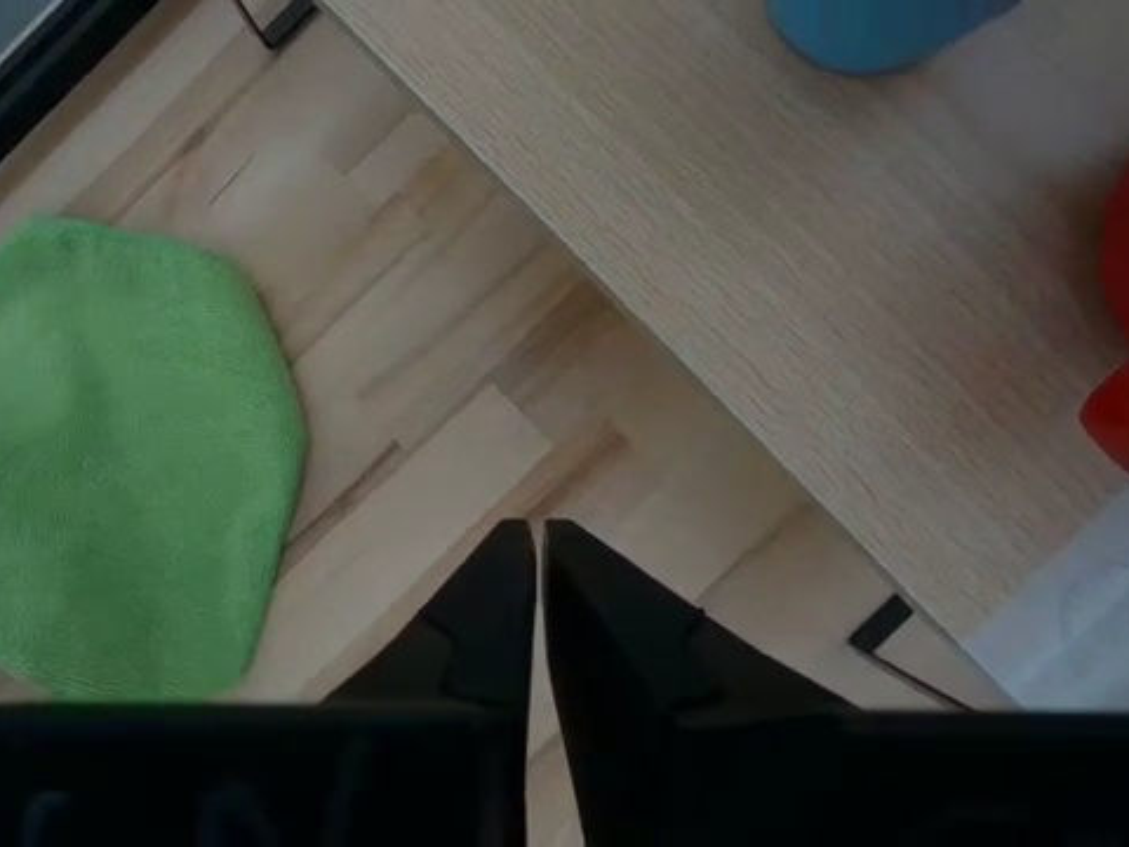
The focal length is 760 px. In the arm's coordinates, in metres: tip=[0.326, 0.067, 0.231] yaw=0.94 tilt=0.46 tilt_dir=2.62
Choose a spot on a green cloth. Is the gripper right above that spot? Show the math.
Green cloth: at (38, 539)
Where the gripper would land: (524, 530)
Gap right in the image ≈ -0.206 m
Gap up in the image ≈ -0.004 m
Image right, in the arm's axes = (cos(yaw), sin(yaw)) = (cos(0.94), sin(0.94)) = (0.590, 0.808)
Image up, in the arm's axes = (-sin(yaw), cos(yaw)) = (-0.808, 0.590)
Move = gap right × image right + gap up × image up = -0.206 × (0.590, 0.808) + (-0.004) × (-0.808, 0.590) = (-0.118, -0.169) m
Goal = tip + move = (0.326, 0.067) + (-0.118, -0.169) = (0.208, -0.102) m
Distance to move = √((-0.118)² + (-0.169)²) = 0.206 m
Lined up (within 0.02 m)? 0.206 ≥ 0.02, so no
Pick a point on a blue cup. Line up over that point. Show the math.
Blue cup: at (866, 36)
Where the gripper would land: (524, 530)
Gap right in the image ≈ 0.079 m
Gap up in the image ≈ 0.118 m
Image right, in the arm's axes = (cos(yaw), sin(yaw)) = (cos(0.94), sin(0.94)) = (0.590, 0.808)
Image up, in the arm's axes = (-sin(yaw), cos(yaw)) = (-0.808, 0.590)
Move = gap right × image right + gap up × image up = 0.079 × (0.590, 0.808) + 0.118 × (-0.808, 0.590) = (-0.049, 0.133) m
Goal = tip + move = (0.326, 0.067) + (-0.049, 0.133) = (0.277, 0.200) m
Distance to move = √((-0.049)² + 0.133²) = 0.142 m
Lined up before the move (within 0.02 m)? 0.142 ≥ 0.02, so no
